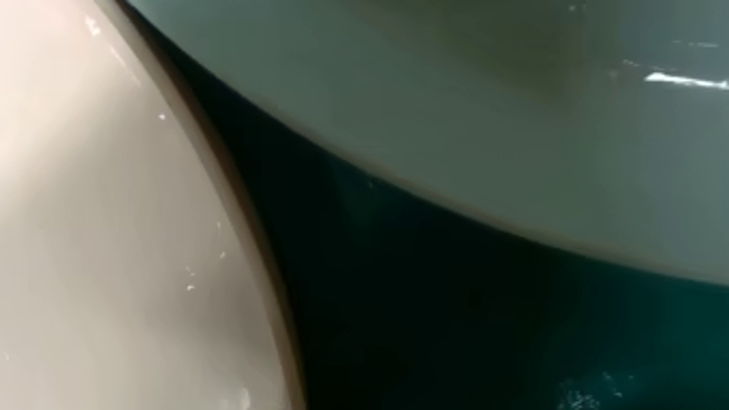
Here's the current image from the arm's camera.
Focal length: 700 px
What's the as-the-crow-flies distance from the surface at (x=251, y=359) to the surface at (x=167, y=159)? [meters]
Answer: 0.032 m
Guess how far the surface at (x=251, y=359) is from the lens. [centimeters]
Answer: 10.4 cm
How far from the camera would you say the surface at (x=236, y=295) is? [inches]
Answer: 4.0 in
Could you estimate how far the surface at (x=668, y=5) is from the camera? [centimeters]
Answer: 8.0 cm
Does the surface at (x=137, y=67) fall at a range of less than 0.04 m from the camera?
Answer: no
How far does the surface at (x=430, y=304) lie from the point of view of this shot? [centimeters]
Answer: 10.0 cm
